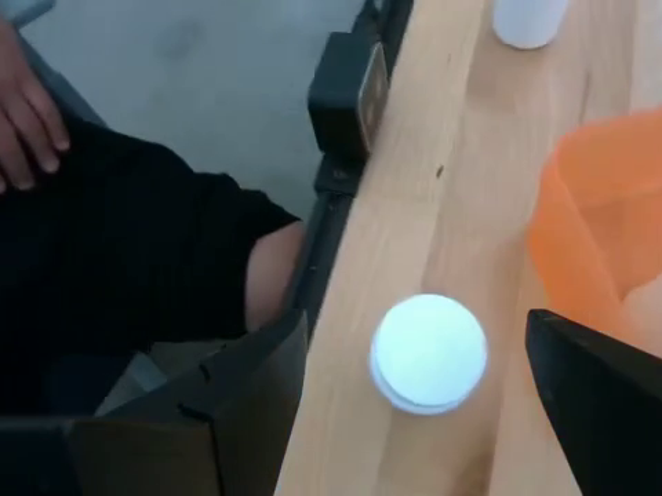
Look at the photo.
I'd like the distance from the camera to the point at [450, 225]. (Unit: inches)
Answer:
The camera is 8.9 in from the point at [450, 225].
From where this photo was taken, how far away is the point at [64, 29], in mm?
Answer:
It's about 1499 mm away.
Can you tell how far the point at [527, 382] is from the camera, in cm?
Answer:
About 19.6 cm.
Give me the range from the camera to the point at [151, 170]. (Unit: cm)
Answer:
I'd say 50.7 cm.
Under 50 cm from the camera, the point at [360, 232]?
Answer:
yes
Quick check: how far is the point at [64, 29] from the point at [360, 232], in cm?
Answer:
~168.1 cm
